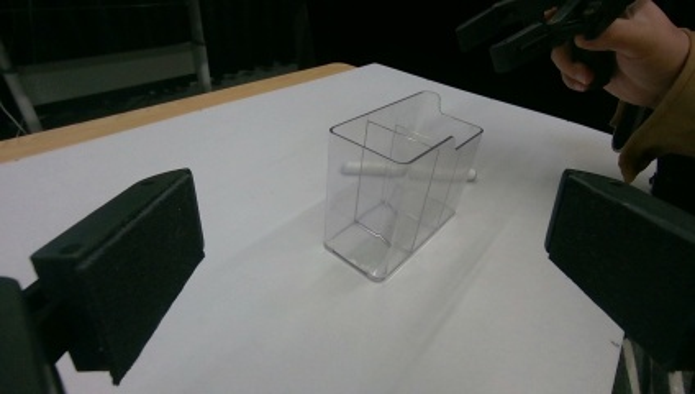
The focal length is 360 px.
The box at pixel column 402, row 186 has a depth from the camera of 21.6 cm.
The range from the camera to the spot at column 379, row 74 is 70.1 cm.
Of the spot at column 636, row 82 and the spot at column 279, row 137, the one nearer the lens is the spot at column 636, row 82.
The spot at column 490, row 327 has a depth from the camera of 23.9 cm.
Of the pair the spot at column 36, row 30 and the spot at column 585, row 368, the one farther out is the spot at column 36, row 30.
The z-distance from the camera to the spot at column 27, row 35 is 162.7 cm.
